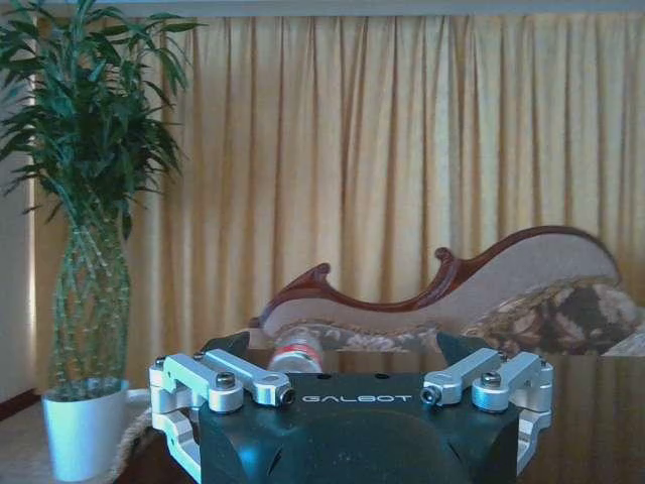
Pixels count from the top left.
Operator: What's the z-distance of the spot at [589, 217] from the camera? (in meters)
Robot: Around 2.351 m
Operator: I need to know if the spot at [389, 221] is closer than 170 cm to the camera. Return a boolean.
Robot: False
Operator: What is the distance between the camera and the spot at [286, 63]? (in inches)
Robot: Around 93.8 in
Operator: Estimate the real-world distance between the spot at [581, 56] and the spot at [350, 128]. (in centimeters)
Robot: Around 144.3 cm
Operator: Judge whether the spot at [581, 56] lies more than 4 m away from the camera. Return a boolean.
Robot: False
